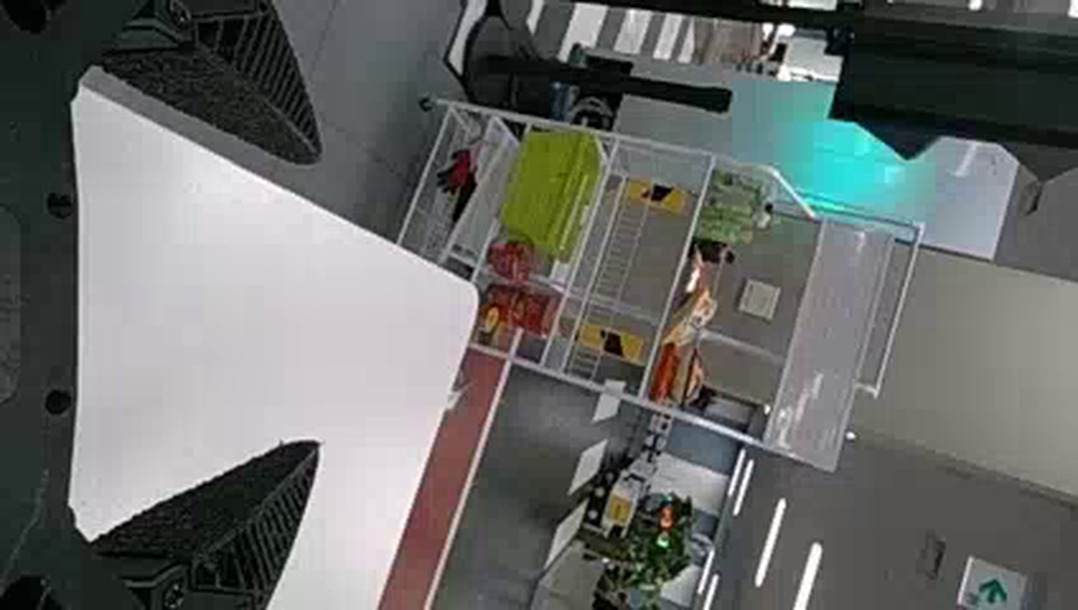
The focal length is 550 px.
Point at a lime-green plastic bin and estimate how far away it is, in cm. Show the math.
Location: (550, 191)
Opposite edges: (531, 242), (573, 130)
Size in the image = sqrt((573 - 531)**2 + (242 - 130)**2) = 120 px
Actual size ~ 34.8 cm
Distance = focal length * actual size / size in the image = 550 * 34.8 / 120 = 159.5 cm
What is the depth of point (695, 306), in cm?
141.2
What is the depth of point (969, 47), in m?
1.336
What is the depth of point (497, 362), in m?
3.068
